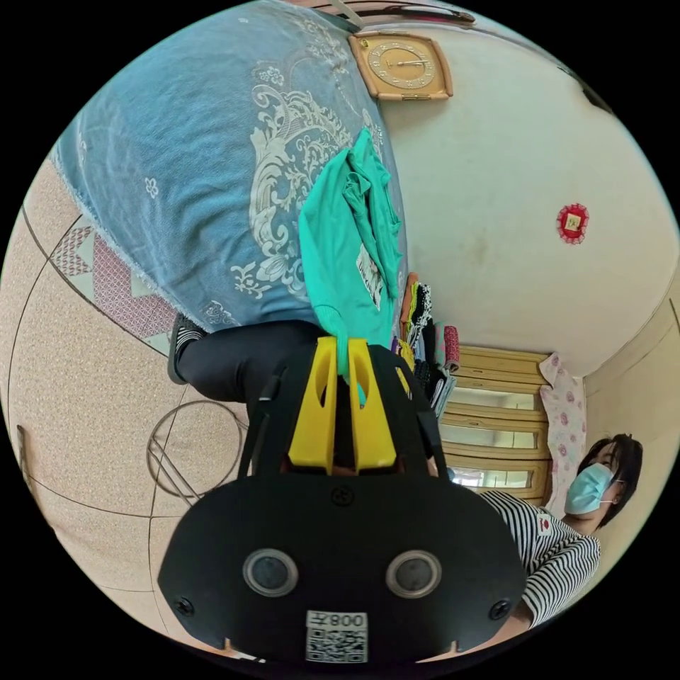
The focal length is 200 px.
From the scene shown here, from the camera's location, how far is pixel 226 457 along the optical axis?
3.315 ft

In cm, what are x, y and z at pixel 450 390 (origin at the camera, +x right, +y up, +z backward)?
(94.5, -39.4, -155.1)

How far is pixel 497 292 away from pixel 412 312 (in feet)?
3.47

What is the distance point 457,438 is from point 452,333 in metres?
1.26

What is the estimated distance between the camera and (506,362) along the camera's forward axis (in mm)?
2124

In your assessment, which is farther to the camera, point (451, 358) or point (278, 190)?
point (451, 358)

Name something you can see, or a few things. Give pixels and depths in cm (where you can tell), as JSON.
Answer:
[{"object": "glossy speckled floor", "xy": [78, 368]}, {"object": "varnished wooden cabinet", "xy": [496, 425], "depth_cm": 185.9}]

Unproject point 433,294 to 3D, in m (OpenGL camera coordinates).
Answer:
(0.974, 0.538, -1.926)

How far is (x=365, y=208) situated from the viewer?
1.762 feet

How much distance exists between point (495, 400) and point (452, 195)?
2315 millimetres

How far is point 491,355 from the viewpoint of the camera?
88.57 inches

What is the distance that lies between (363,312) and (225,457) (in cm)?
119.8

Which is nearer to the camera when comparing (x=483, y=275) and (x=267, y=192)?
(x=267, y=192)

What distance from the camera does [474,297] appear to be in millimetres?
1761

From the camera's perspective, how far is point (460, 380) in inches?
88.09

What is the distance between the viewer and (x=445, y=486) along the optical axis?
0.05m

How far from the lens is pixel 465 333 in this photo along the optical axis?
2318 mm

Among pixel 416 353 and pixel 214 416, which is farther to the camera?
pixel 416 353
